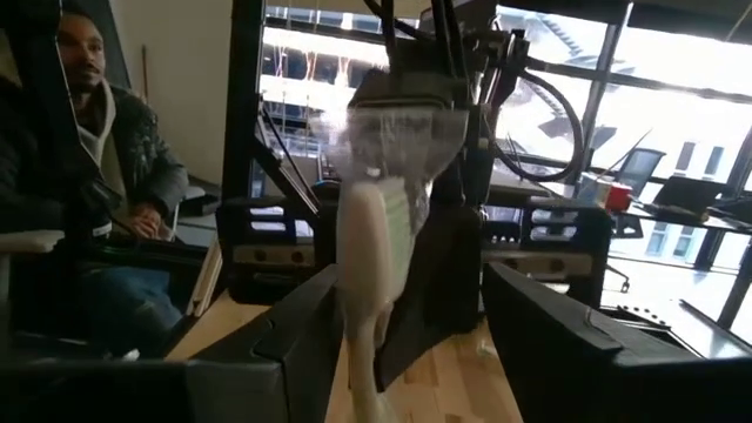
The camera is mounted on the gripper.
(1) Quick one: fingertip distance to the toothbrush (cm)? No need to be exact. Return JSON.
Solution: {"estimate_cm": 3}
